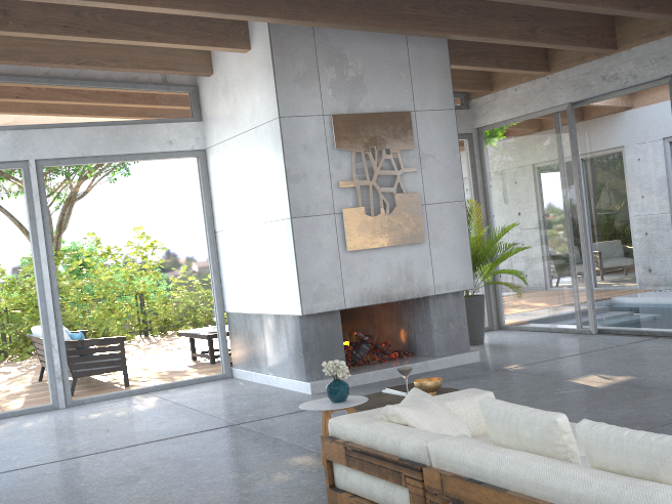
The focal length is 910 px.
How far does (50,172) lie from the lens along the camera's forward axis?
9778 millimetres

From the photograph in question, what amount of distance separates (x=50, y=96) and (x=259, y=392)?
3.93 meters

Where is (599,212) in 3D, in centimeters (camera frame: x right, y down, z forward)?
(305, -45, 1061)

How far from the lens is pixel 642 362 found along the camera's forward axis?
847 cm

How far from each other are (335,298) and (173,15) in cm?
314

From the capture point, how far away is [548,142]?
11.1m

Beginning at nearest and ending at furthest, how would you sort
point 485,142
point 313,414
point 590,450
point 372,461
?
point 590,450
point 372,461
point 313,414
point 485,142

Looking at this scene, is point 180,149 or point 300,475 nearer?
point 300,475

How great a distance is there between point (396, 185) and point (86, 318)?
3.69 metres

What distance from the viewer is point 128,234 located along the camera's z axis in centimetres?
1014

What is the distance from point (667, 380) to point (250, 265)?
437cm

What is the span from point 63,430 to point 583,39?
6.58m

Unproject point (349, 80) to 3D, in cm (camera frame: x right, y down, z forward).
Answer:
(14, -170, 907)

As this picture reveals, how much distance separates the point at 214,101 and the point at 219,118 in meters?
0.22

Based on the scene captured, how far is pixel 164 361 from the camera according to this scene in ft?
33.7

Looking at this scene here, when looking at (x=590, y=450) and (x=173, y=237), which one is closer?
(x=590, y=450)

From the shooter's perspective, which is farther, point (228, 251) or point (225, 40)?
point (228, 251)

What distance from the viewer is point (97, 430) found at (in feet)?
26.5

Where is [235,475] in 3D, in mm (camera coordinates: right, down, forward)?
(-657, 1456, 5864)

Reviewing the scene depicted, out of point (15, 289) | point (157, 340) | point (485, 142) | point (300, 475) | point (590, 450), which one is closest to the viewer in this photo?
point (590, 450)

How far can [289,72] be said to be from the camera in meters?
8.77

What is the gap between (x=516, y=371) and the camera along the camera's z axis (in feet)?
28.7

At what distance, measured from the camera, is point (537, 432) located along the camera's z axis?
11.7 ft
